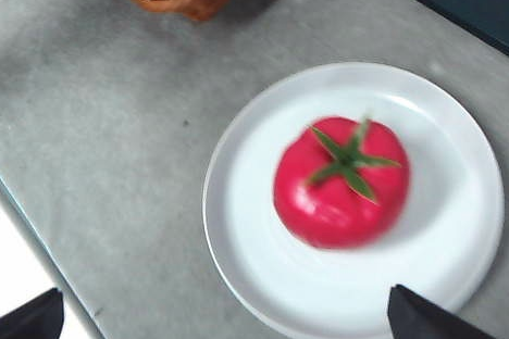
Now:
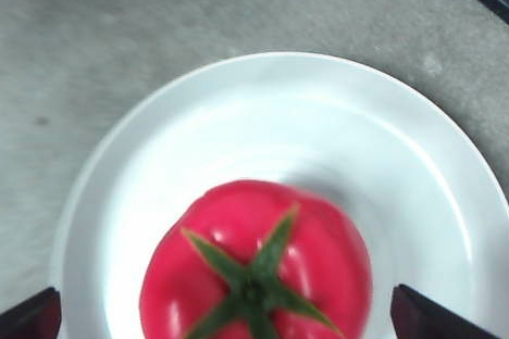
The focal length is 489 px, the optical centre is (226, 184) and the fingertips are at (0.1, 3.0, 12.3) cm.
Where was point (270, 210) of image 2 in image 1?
[353, 125]
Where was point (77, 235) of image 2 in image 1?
[214, 180]
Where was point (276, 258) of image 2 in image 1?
[360, 144]
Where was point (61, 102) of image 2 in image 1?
[197, 111]
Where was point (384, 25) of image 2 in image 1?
[405, 48]
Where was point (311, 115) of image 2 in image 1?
[360, 101]
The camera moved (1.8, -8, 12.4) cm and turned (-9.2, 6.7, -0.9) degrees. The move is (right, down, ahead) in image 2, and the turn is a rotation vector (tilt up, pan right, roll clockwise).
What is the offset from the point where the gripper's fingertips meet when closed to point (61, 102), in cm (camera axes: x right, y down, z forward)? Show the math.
Match in image 1: (197, 111)
Lens distortion: small
Without the rotation = (197, 111) rotated by (9.2, -6.7, 0.9) degrees = (138, 25)
Shift in x = 138 − 61 = 77 px
Pixels from centre = 138 − 226 = -88 px
Depth = (focal length × move right − pixels from centre × move ahead) / shift = (489 × 1.8 − (-88) × 12.4) / 77 = (880.2 − (-1091.2)) / 77 = 1971.4 / 77 = 25.6 cm
Right of the camera = (x − centre x) × depth / focal length = (61 − 226) × 25.6 / 489 = -8.6 cm
Down from the camera = (y − centre y) × depth / focal length = (102 − 184) × 25.6 / 489 = -4.3 cm
Offset = (right, down, depth) − fingertips = (-8.6, -4.3, 25.6) − (0.1, 3.0, 12.3) = (-8.7, -7.3, 13.3) cm
Between the fingers? no
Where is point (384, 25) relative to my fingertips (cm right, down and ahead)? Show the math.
Match in image 1: (405, 48)
Lens distortion: small
Without the rotation = (405, 48) rotated by (9.2, -6.7, 0.9) degrees = (354, -32)
Shift in y = -32 − 25 = -57 px
Pixels from centre = -32 − 184 = -216 px
Depth = (focal length × move down − pixels from centre × move ahead) / shift = (489 × (-8) − (-216) × 12.4) / (-57) = (-3912 − (-2678.4)) / (-57) = -1233.6 / (-57) = 21.6 cm
Right of the camera = (x − centre x) × depth / focal length = (384 − 226) × 21.6 / 489 = 7.0 cm
Down from the camera = (y − centre y) × depth / focal length = (25 − 184) × 21.6 / 489 = -7.0 cm
Offset = (right, down, depth) − fingertips = (7.0, -7.0, 21.6) − (0.1, 3.0, 12.3) = (6.9, -10.0, 9.3) cm
Between the fingers? no
